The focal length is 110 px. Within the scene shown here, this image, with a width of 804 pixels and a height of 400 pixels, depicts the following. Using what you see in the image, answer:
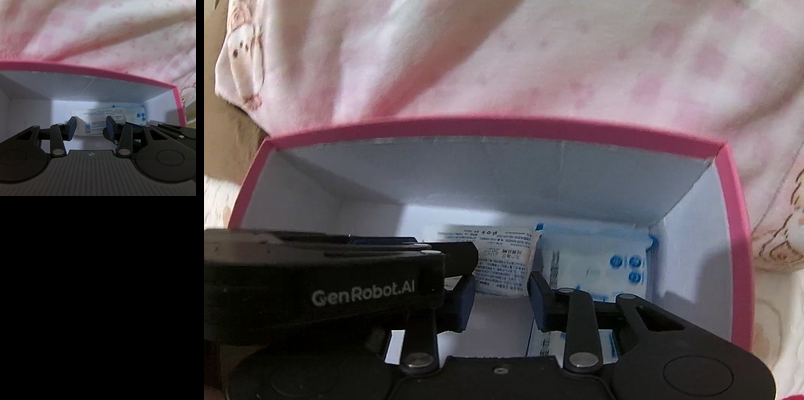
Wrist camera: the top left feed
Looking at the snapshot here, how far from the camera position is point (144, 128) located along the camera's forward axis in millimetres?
89

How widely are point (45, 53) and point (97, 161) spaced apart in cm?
11.9

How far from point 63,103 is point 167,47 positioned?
19.9 centimetres

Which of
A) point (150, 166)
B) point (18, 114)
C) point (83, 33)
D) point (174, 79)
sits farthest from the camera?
point (174, 79)

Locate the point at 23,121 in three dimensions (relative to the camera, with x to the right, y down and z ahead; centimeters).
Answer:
(-12.6, 4.1, 15.8)

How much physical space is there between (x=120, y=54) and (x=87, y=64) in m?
0.044

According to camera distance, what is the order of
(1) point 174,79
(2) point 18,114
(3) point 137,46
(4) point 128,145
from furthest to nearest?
(1) point 174,79 > (2) point 18,114 > (3) point 137,46 > (4) point 128,145

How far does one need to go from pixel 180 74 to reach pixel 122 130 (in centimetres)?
18.0

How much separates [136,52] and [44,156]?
151 mm

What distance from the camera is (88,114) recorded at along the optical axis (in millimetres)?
194

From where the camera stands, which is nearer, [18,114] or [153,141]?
[153,141]

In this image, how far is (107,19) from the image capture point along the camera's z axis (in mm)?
97

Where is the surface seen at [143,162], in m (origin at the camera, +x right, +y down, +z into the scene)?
(0.026, 0.036, 0.052)

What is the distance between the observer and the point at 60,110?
193 mm

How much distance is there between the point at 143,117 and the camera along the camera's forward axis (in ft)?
0.807

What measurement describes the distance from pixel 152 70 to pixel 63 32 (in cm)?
14.4

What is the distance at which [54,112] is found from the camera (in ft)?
0.617

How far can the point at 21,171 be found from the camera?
39 mm

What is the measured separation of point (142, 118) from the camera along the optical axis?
0.246 m

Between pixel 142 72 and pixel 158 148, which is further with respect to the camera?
pixel 142 72

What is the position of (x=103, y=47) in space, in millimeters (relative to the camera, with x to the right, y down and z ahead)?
(7, -59, 122)

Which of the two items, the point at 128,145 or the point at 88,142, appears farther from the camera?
the point at 88,142

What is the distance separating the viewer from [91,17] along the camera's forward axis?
95 millimetres
